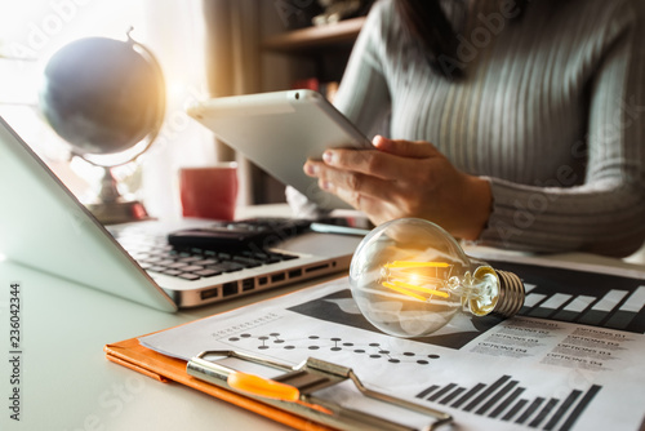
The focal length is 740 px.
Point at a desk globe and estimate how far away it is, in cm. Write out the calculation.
Location: (105, 111)
Edges: (94, 38), (121, 222)
Apparent size = sqrt((121 - 94)**2 + (222 - 38)**2) = 186 px
Physical size ~ 26.0 cm
Depth = focal length * physical size / apparent size = 740 * 26.0 / 186 = 103.4 cm
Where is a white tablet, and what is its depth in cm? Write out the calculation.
Location: (283, 133)
Edges: (195, 105), (370, 147)
Apparent size = sqrt((370 - 195)**2 + (147 - 105)**2) = 180 px
Physical size ~ 20.3 cm
Depth = focal length * physical size / apparent size = 740 * 20.3 / 180 = 83.5 cm
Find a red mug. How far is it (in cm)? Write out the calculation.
Location: (209, 191)
Edges: (181, 198), (236, 185)
Apparent size = sqrt((236 - 181)**2 + (198 - 185)**2) = 57 px
Physical size ~ 8.8 cm
Depth = focal length * physical size / apparent size = 740 * 8.8 / 57 = 114.2 cm
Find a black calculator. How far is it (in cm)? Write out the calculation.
Location: (239, 234)
Edges: (168, 240), (308, 226)
Apparent size = sqrt((308 - 168)**2 + (240 - 226)**2) = 141 px
Physical size ~ 15.9 cm
Depth = focal length * physical size / apparent size = 740 * 15.9 / 141 = 83.4 cm
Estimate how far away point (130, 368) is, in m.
0.582
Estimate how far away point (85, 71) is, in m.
0.986
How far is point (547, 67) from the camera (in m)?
1.230
